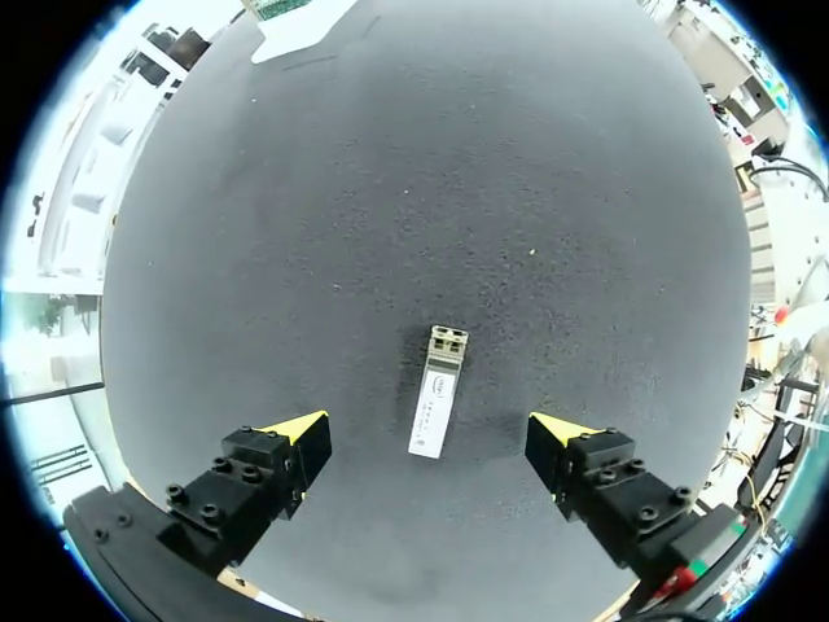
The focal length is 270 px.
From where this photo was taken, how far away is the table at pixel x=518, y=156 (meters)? about 0.110 m
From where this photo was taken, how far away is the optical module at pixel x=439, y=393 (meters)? about 0.105 m
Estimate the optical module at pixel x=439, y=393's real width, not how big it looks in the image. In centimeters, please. about 1.4 cm
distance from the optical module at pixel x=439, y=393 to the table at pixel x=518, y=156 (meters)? about 0.115 m
